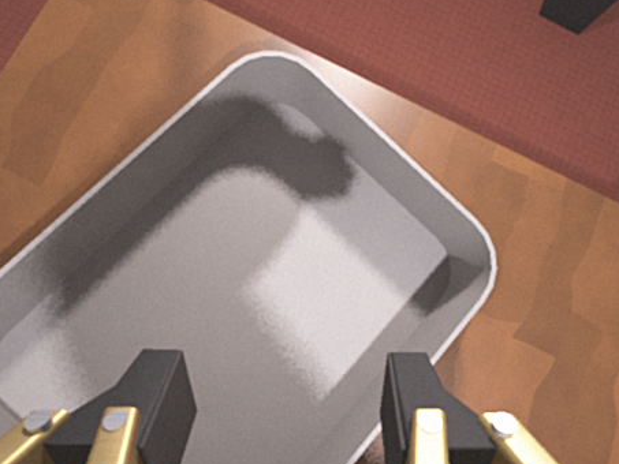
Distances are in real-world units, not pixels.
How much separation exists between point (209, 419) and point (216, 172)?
0.184 m

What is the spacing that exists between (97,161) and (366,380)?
0.264m

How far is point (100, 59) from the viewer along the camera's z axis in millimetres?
342

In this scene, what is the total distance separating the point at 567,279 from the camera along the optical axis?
1.115 feet

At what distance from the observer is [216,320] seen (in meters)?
0.313

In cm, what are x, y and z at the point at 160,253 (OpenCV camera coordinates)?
(-11.0, 1.6, 31.8)

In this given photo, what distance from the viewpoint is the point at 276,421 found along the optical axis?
0.999 ft

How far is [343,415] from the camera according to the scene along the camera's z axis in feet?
1.008

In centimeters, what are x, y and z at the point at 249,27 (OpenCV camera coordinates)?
(-4.9, -17.0, 35.6)

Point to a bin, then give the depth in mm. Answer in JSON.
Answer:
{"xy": [234, 279], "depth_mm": 319}

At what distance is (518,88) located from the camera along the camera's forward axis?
126.5cm

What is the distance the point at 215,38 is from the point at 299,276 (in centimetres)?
20.7

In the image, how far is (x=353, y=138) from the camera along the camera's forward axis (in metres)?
0.308

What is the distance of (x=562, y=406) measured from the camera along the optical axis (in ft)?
1.057
